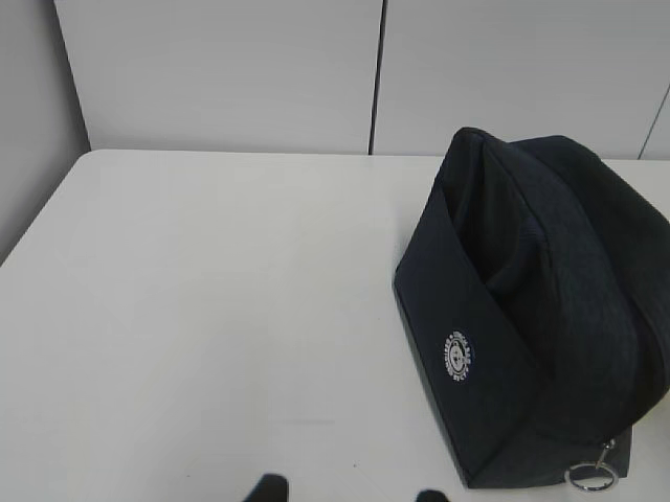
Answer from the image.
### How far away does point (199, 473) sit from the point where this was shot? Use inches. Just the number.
15.2

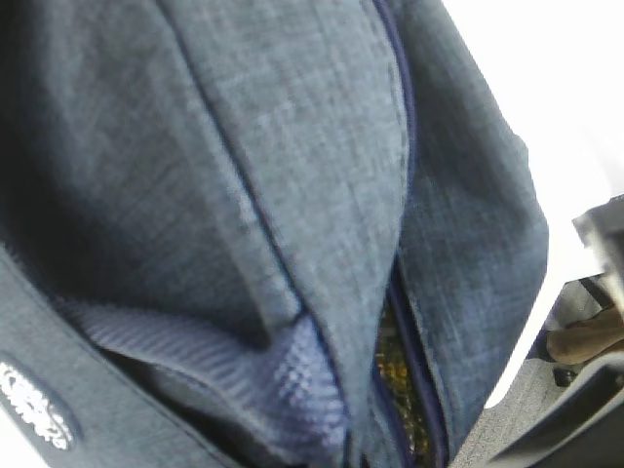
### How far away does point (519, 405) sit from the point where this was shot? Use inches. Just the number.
45.5

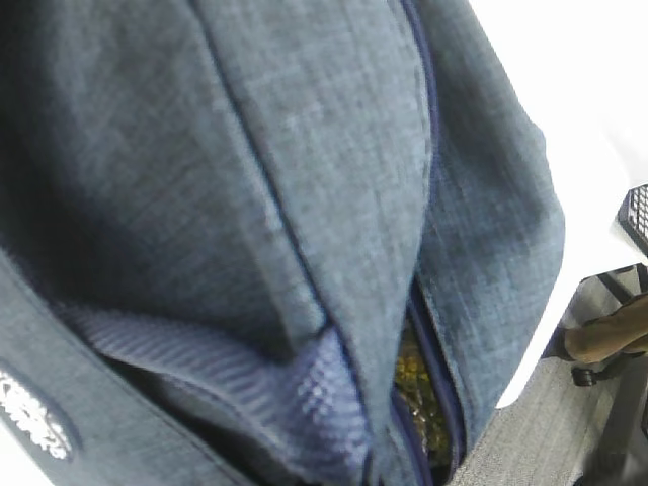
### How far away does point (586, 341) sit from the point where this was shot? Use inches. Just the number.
45.5

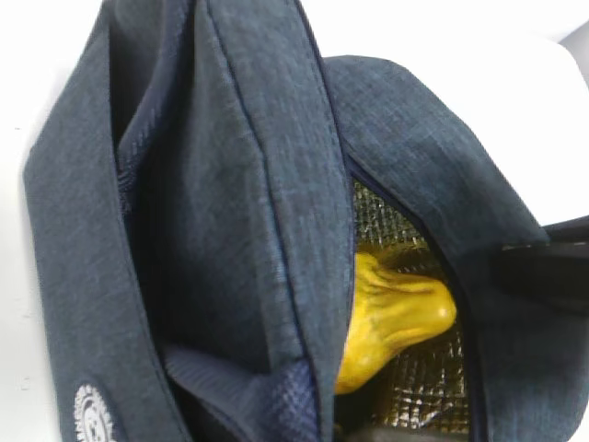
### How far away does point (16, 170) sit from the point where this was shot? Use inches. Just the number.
12.2

